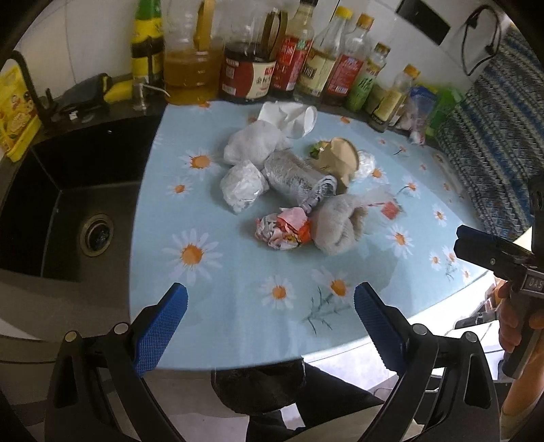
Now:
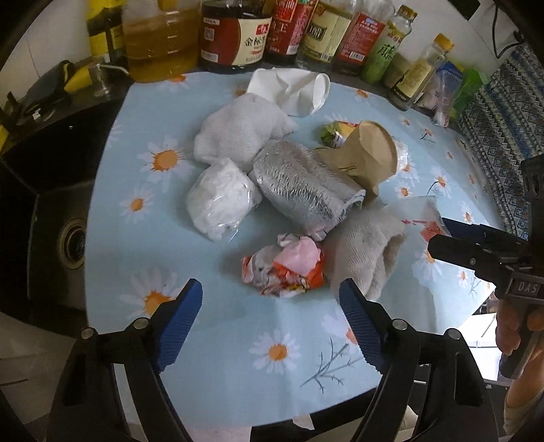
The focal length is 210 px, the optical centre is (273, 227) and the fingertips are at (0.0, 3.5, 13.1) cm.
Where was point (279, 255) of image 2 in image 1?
[281, 214]
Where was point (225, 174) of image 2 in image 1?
[247, 168]
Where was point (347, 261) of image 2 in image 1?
[325, 220]
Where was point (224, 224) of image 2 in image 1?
[244, 201]
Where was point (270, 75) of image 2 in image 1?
[274, 107]
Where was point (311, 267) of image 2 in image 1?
[301, 224]
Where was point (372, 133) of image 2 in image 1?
[341, 145]
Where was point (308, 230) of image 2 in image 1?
[299, 202]
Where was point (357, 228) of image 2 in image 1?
[330, 202]
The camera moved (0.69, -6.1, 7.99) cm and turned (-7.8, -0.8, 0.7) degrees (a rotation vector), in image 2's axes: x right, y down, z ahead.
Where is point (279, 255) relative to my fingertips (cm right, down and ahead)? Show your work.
In image 1: (281, 214)
Lens distortion: small
With the camera's turn undone = (281, 214) rotated by (7.8, 0.8, -0.7) degrees = (284, 185)
Shift in y = 185 − 255 = -70 px
Pixels from centre = 185 − 227 = -42 px
Depth = (focal length × move down − pixels from centre × move ahead) / shift = (210 × (-6.1) − (-42) × 7.99) / (-70) = (-1281 − (-335.58)) / (-70) = -945.42 / (-70) = 13.5 cm
Right of the camera = (x − centre x) × depth / focal length = (279 − 273) × 13.5 / 210 = 0.4 cm
Down from the camera = (y − centre y) × depth / focal length = (255 − 227) × 13.5 / 210 = 1.8 cm
Offset = (right, down, depth) − fingertips = (0.4, 1.8, 13.5) − (0.0, 3.5, 13.1) = (0.4, -1.7, 0.4) cm
Between the fingers? maybe
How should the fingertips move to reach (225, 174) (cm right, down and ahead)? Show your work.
In image 1: (247, 168)
Lens distortion: small
With the camera's turn undone = (247, 168) rotated by (7.8, 0.8, -0.7) degrees = (248, 136)
Shift in y = 136 − 174 = -38 px
Pixels from centre = 136 − 227 = -91 px
Depth = (focal length × move down − pixels from centre × move ahead) / shift = (210 × (-6.1) − (-91) × 7.99) / (-38) = (-1281 − (-727.09)) / (-38) = -553.91 / (-38) = 14.6 cm
Right of the camera = (x − centre x) × depth / focal length = (225 − 273) × 14.6 / 210 = -3.3 cm
Down from the camera = (y − centre y) × depth / focal length = (174 − 227) × 14.6 / 210 = -3.7 cm
Offset = (right, down, depth) − fingertips = (-3.3, -3.7, 14.6) − (0.0, 3.5, 13.1) = (-3.3, -7.2, 1.5) cm
Between the fingers? no
